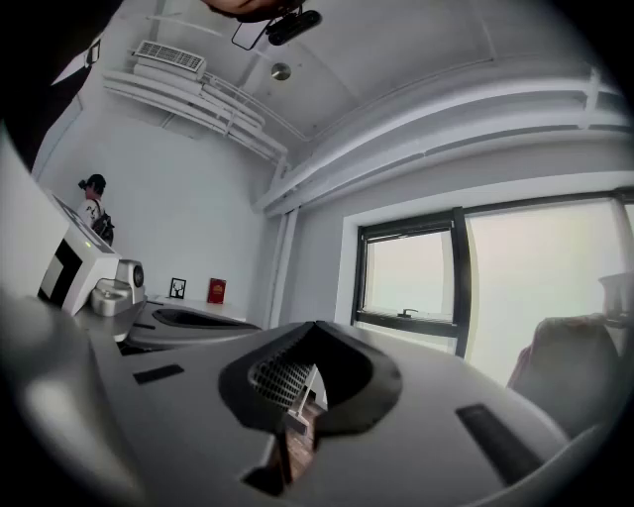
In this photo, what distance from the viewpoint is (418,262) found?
1.112 m

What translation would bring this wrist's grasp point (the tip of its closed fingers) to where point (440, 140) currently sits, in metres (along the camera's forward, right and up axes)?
(0.479, 0.697, 0.676)

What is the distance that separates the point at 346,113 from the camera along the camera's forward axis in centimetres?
149.6

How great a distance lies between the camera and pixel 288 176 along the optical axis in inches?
49.11

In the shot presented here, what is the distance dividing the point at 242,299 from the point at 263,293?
0.292 meters

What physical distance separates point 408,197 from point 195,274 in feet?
7.075

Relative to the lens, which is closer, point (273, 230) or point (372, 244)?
point (372, 244)

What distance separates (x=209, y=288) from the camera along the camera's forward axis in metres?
1.466

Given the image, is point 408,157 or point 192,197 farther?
point 192,197

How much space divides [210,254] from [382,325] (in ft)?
6.313

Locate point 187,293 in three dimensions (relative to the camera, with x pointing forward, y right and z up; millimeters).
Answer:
(1297, -1422, -474)

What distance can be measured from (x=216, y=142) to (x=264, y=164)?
769mm

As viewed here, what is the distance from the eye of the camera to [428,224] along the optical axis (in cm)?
104.6

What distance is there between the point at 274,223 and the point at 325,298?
4.527 ft

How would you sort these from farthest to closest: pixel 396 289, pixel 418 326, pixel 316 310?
pixel 316 310 > pixel 396 289 > pixel 418 326

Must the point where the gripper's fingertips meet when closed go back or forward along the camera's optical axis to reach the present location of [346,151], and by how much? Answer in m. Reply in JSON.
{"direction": "forward", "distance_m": 0.758}

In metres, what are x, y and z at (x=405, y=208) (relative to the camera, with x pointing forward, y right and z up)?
(1.048, 0.684, 0.327)

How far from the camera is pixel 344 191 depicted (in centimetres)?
137.1

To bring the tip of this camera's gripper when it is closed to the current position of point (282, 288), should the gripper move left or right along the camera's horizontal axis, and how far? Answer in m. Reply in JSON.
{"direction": "left", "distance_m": 0.374}

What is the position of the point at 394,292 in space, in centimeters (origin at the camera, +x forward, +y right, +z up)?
(120.8, 67.6, -37.3)

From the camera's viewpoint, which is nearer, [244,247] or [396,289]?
[396,289]

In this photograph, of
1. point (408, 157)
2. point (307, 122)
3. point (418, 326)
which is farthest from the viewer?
point (307, 122)

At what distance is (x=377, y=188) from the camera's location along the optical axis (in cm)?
116.0

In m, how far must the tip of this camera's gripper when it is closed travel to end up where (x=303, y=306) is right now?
1.513

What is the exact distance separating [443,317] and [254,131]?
2.635 m

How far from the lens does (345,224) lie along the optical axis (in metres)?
1.389

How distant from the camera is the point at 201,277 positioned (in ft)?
4.659
